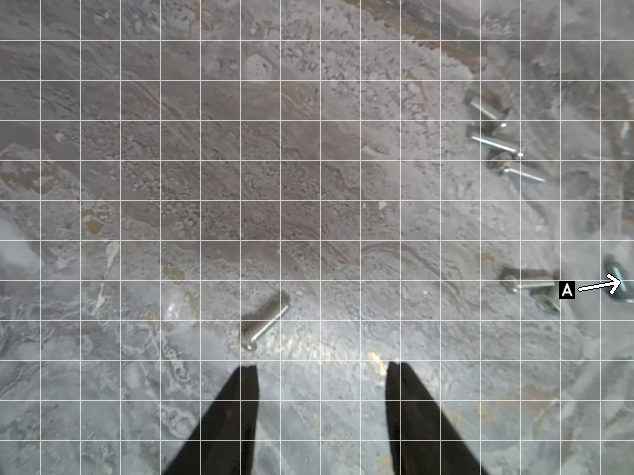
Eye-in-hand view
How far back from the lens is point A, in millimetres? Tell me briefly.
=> Depth: 150 mm.
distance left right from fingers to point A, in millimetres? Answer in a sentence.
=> It's 137 mm right.
